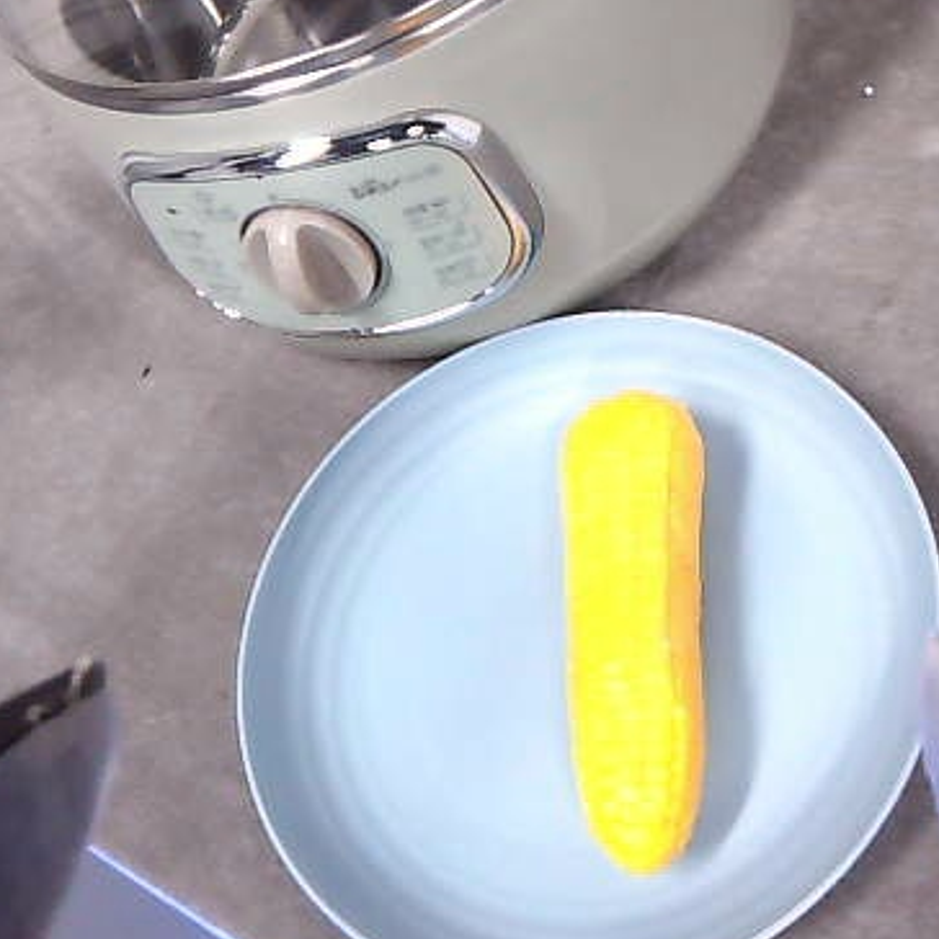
lateral offset of the light-blue plate near (398, 692) from the gripper fingers? (Unit: centimeters) 3.8cm left
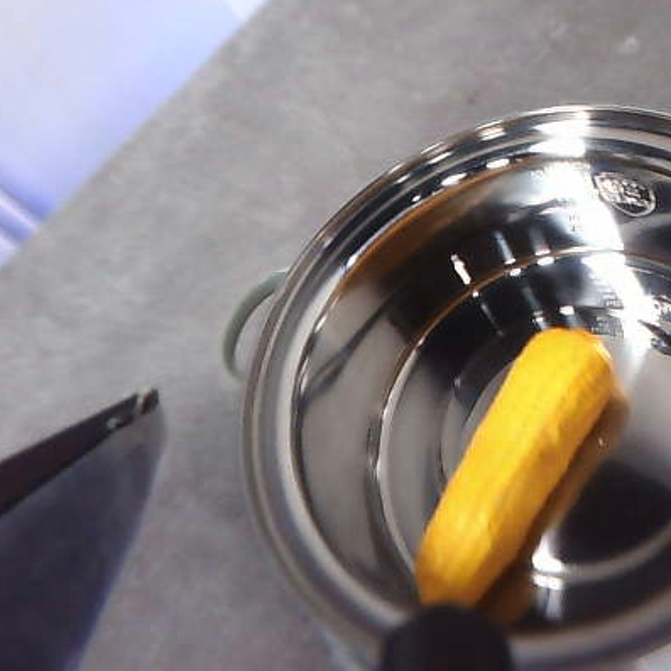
lateral offset of the corn near (558, 387) from the gripper fingers? (Unit: centimeters) 5.3cm right
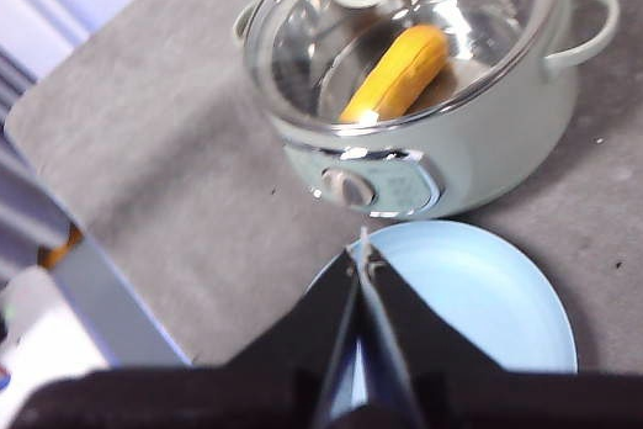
lateral offset of the yellow corn near (415, 57) from the gripper fingers? (Unit: centimeters) 4.5cm right
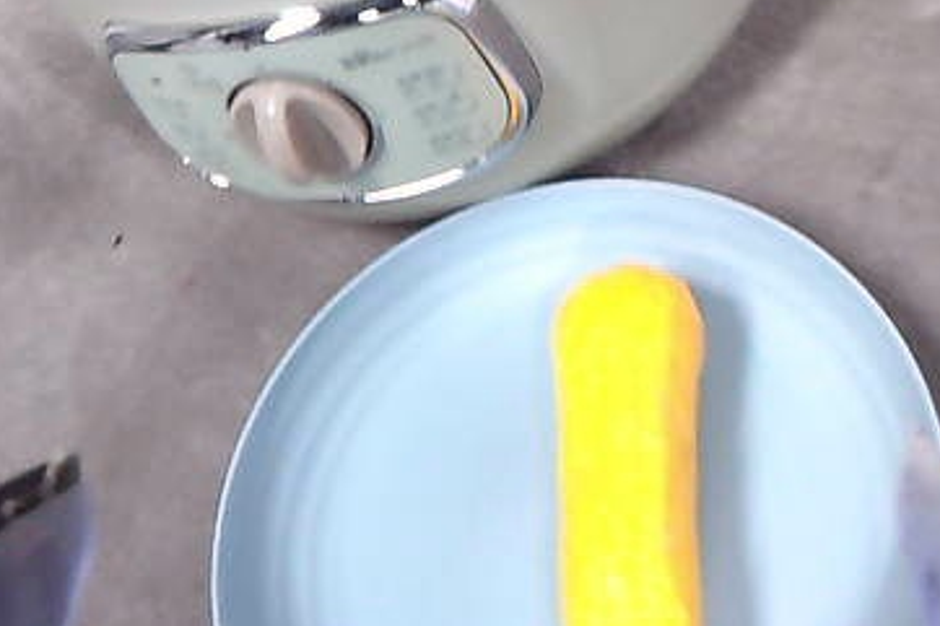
lateral offset of the light-blue plate near (388, 518) from the gripper fingers? (Unit: centimeters) 3.4cm left
